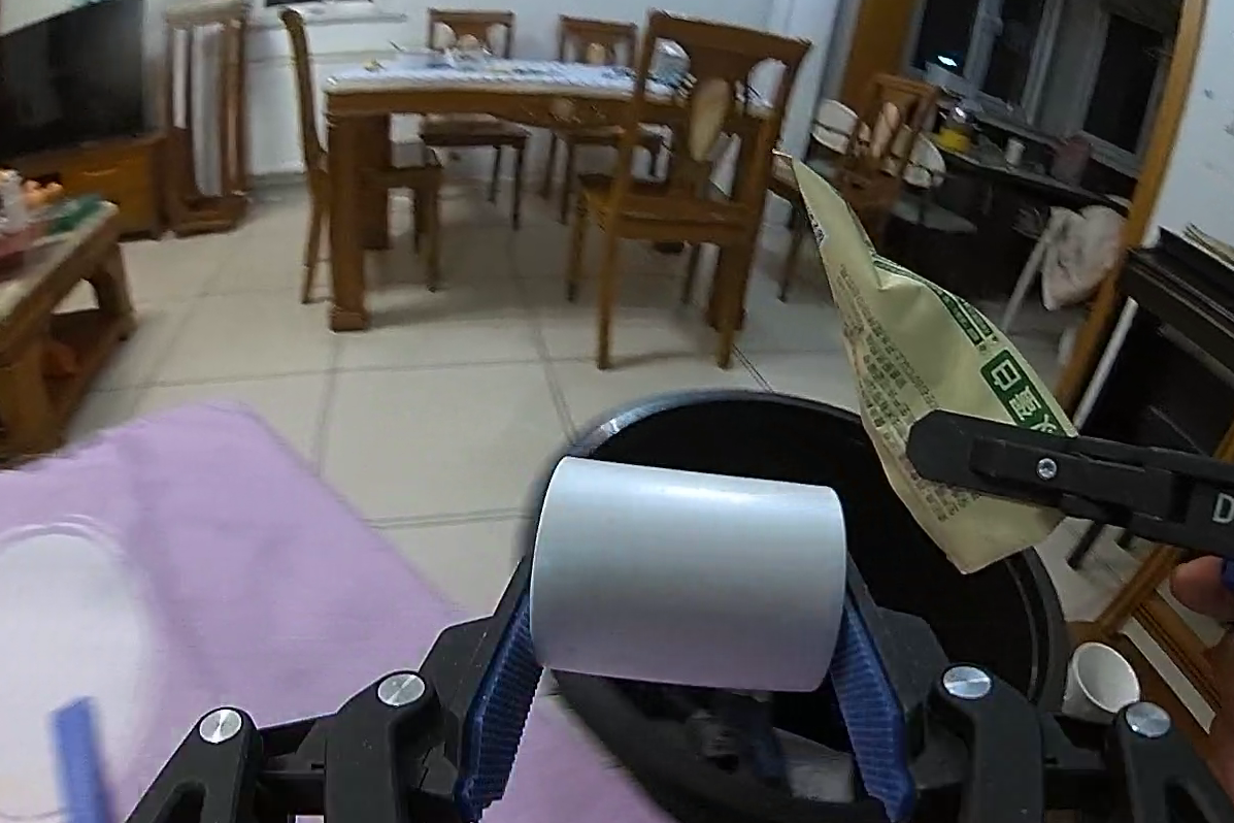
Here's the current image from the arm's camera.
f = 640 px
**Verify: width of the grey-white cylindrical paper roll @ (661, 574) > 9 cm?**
No.

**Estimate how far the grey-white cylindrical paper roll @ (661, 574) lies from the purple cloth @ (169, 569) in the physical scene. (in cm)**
Measured point to point, the purple cloth @ (169, 569) and the grey-white cylindrical paper roll @ (661, 574) are 25.2 cm apart.

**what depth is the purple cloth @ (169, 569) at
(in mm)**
The distance between the lens and the purple cloth @ (169, 569) is 203 mm.

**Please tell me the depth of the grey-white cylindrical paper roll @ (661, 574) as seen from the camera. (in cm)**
From the viewpoint of this photo, the grey-white cylindrical paper roll @ (661, 574) is 9.0 cm away.

